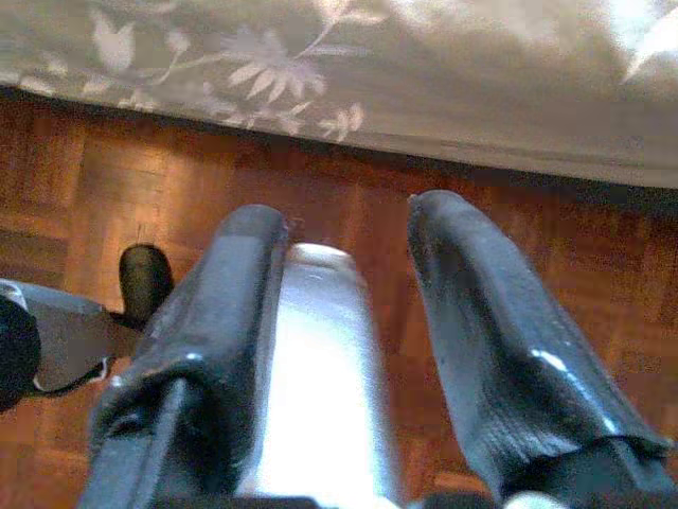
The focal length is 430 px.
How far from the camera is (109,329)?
43.2 cm

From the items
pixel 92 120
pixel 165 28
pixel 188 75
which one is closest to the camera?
pixel 165 28

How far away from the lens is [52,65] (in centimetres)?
39.4

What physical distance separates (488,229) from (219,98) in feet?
1.269

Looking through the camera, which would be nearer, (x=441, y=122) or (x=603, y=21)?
(x=603, y=21)

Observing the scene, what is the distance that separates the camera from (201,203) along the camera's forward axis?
656 mm

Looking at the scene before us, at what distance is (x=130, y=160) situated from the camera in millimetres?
647

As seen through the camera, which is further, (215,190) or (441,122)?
(215,190)

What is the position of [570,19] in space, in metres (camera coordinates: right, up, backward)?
(0.142, 0.139, -0.252)

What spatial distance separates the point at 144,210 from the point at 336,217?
0.975 ft

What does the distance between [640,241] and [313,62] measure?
68.5 centimetres

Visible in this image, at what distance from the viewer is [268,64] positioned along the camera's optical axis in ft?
1.114

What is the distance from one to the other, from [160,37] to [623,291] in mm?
791

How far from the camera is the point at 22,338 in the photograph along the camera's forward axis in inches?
12.52

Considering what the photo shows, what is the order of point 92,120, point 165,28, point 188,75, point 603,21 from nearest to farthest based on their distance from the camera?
1. point 603,21
2. point 165,28
3. point 188,75
4. point 92,120

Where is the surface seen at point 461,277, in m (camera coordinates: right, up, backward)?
(0.021, -0.004, -0.069)

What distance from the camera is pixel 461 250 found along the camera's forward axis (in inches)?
2.77

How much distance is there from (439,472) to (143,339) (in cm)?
72.9

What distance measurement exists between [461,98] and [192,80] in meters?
0.235

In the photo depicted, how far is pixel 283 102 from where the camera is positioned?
0.399 metres

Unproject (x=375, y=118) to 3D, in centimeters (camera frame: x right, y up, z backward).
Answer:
(3.9, 12.5, -40.0)

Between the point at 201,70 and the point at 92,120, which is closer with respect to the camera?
the point at 201,70

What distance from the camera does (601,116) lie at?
32.9cm
